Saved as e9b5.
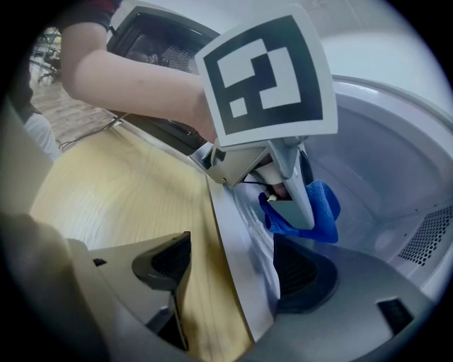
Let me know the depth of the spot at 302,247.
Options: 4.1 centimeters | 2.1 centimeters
4.1 centimeters
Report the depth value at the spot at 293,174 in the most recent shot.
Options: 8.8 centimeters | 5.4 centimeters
8.8 centimeters
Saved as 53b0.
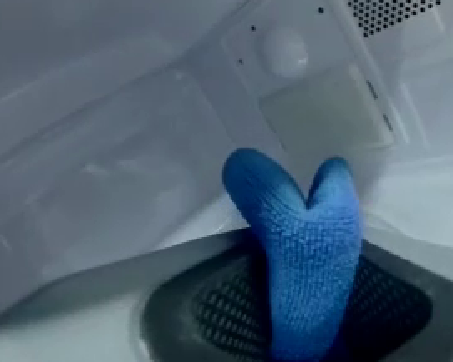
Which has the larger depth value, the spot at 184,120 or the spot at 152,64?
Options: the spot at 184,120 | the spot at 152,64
the spot at 184,120
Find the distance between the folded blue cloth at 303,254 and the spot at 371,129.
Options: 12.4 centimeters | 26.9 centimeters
12.4 centimeters
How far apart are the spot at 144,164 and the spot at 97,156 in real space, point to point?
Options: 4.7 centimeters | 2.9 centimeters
4.7 centimeters
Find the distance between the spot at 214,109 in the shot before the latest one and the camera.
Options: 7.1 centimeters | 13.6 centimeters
7.1 centimeters
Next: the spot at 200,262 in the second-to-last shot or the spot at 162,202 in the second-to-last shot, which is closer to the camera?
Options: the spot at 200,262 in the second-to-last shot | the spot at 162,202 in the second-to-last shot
the spot at 200,262 in the second-to-last shot
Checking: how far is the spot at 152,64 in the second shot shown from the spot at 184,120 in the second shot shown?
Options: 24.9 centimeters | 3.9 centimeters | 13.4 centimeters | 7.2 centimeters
7.2 centimeters
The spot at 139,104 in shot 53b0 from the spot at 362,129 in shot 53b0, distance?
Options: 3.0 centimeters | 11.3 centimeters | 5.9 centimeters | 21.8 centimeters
21.8 centimeters
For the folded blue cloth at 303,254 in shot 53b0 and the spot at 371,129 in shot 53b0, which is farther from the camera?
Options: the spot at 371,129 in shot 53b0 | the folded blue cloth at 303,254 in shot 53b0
the spot at 371,129 in shot 53b0
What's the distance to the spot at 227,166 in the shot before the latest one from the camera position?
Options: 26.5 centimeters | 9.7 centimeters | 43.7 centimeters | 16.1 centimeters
9.7 centimeters
